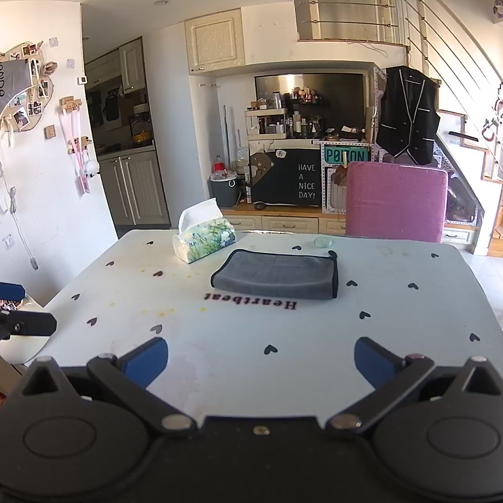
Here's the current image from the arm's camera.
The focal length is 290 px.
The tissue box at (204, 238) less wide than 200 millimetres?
Yes
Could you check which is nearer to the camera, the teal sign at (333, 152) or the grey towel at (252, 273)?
The grey towel
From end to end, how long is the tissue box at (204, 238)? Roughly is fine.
191 millimetres
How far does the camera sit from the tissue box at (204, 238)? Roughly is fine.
820 millimetres
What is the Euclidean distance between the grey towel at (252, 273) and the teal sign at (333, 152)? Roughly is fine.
1660 millimetres
